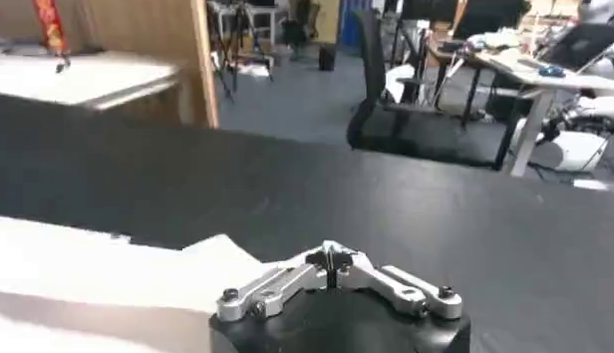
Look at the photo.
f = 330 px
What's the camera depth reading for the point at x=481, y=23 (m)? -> 2.97 m.
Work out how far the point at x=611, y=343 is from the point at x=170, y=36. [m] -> 1.60 m.
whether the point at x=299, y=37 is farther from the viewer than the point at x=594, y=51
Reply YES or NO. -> YES.
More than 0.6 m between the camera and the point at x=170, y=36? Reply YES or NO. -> YES.
